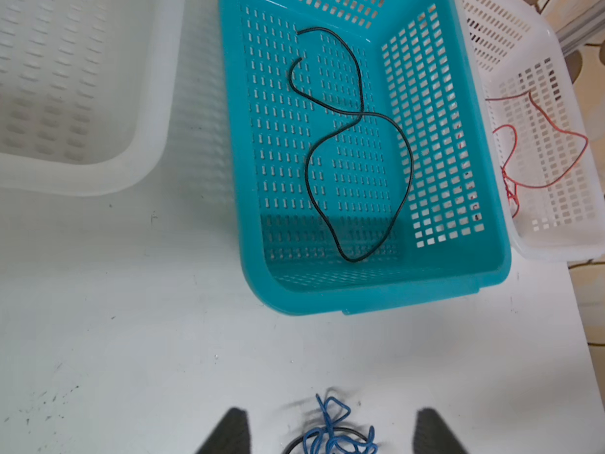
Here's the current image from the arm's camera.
Does the white basket located at [22, 44] sit left of your fingertips? Write 1 for yes and 0 for no.

1

Considering only up and down in the image, which one takes the gripper away from the white basket located at [22, 44]?

Down

